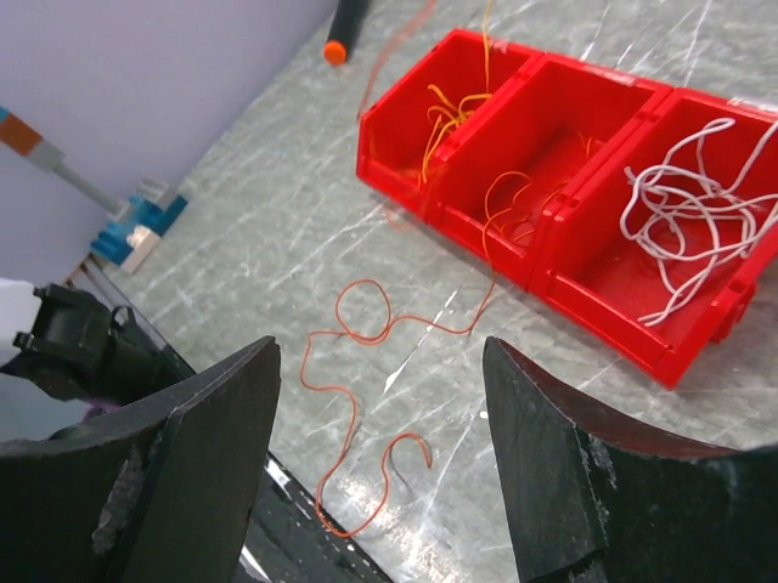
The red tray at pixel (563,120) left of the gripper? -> No.
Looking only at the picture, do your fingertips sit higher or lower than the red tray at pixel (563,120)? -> Lower.
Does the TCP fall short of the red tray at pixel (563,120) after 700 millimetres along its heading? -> No.
